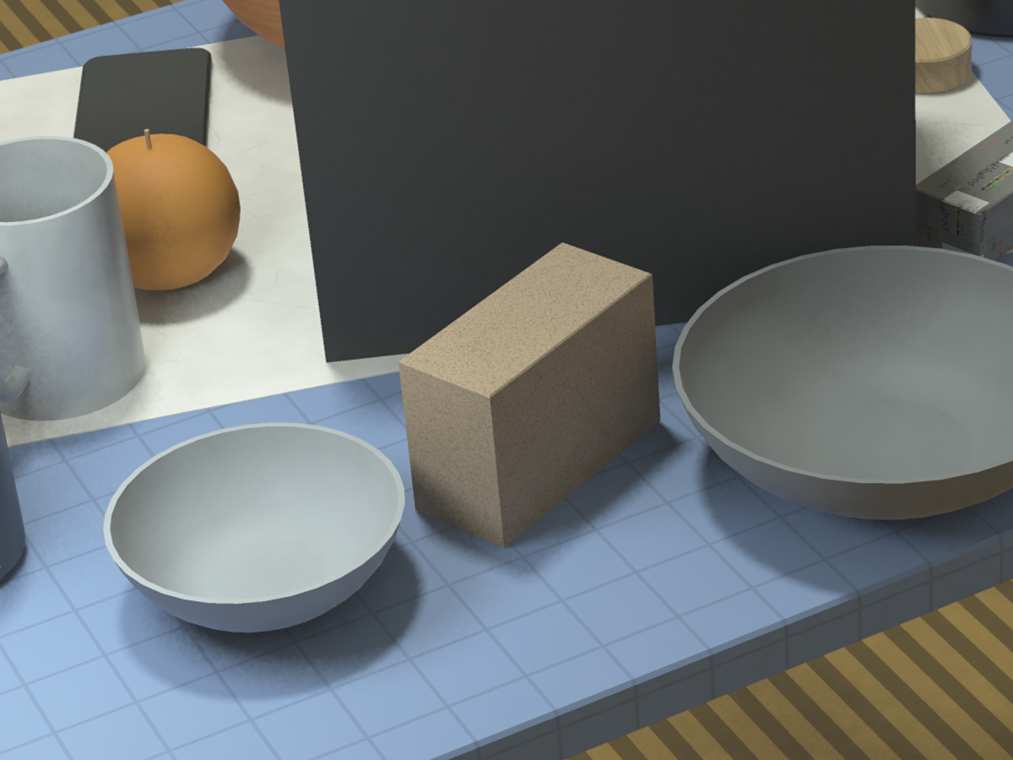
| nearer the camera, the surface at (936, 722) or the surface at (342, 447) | The surface at (342, 447) |
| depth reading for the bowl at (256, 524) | 1.43 m |
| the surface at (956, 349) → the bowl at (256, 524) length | 0.35 m |
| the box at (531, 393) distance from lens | 1.39 m |
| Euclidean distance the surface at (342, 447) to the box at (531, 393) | 0.10 m |
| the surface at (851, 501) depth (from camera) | 1.35 m |
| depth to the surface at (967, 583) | 1.40 m |
